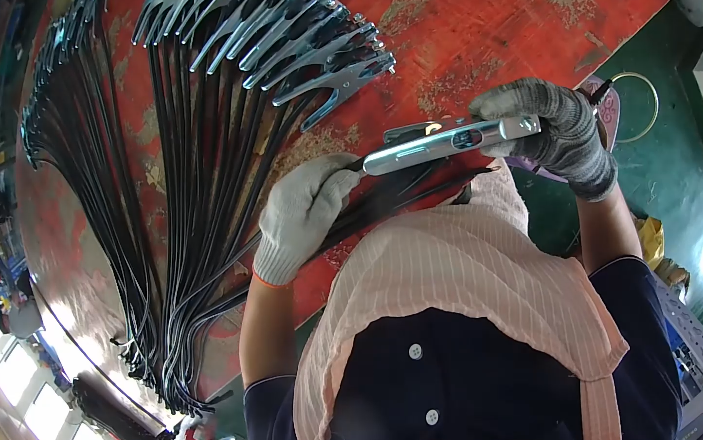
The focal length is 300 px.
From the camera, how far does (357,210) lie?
0.391 m

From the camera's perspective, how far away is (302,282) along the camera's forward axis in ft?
1.491

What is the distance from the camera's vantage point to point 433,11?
27.1cm

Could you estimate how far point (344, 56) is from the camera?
11.27 inches

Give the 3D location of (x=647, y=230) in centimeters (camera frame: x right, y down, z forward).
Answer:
(127.4, 4.4, 82.2)

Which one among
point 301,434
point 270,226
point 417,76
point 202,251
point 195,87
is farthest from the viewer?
point 202,251

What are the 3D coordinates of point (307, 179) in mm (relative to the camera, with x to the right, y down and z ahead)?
(-40, -35, 263)

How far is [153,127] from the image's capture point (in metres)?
0.393

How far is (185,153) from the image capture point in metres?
0.388

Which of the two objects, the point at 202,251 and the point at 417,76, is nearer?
the point at 417,76

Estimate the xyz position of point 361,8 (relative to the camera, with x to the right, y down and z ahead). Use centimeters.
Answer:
(0.0, -24.2, 28.2)

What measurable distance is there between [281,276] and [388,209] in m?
0.166

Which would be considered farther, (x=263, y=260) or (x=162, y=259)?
(x=162, y=259)

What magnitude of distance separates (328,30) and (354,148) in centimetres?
14.5

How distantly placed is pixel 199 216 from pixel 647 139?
1.691 metres

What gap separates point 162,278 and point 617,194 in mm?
742

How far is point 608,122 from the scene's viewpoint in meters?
0.511

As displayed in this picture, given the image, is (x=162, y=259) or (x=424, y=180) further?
(x=162, y=259)

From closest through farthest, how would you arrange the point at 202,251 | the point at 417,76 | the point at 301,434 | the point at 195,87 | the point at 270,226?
the point at 301,434, the point at 270,226, the point at 417,76, the point at 195,87, the point at 202,251

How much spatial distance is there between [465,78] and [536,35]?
0.111 meters

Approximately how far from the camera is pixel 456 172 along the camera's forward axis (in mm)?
346

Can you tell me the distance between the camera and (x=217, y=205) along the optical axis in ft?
1.379

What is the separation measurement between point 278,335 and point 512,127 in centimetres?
30.7
